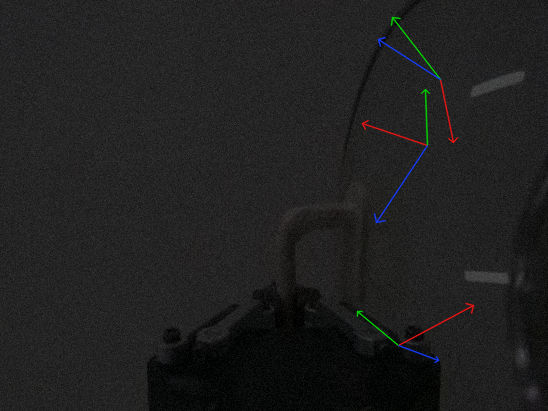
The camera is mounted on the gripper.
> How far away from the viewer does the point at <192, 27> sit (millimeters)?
671 millimetres
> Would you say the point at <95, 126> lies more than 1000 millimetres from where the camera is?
no
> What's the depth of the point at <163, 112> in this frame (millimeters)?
649 millimetres
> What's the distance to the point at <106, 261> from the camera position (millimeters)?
615 millimetres
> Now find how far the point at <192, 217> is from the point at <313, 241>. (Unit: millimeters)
206 millimetres
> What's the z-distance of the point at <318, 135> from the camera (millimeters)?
623 millimetres
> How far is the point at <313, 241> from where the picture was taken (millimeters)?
611 millimetres
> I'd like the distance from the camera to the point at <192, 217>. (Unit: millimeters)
614 millimetres
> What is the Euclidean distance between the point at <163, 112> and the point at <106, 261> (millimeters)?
279 millimetres
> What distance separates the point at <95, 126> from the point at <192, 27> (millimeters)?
255 millimetres
